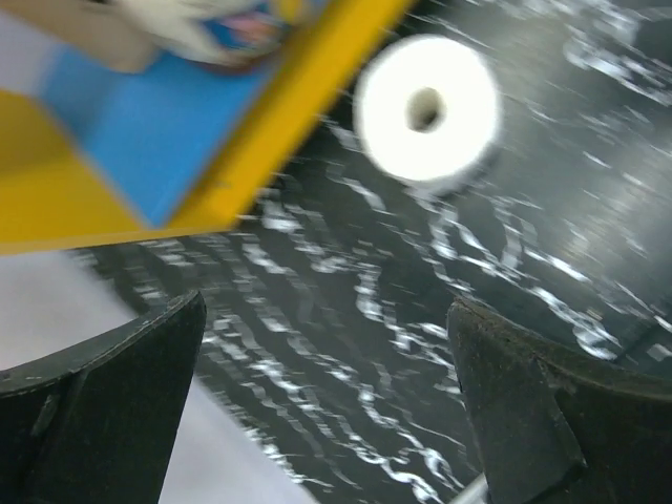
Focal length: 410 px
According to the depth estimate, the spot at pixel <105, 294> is 60.1 centimeters from the camera.
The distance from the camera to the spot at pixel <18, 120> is 36.2 centimeters.
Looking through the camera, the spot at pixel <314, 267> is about 48.6 centimeters away.
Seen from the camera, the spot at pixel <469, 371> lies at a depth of 12.5 centimeters.
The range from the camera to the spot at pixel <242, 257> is 51.7 centimeters.
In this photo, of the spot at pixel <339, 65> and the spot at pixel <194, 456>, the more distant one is the spot at pixel <194, 456>.
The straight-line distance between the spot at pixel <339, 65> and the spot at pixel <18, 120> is 30.9 centimeters.
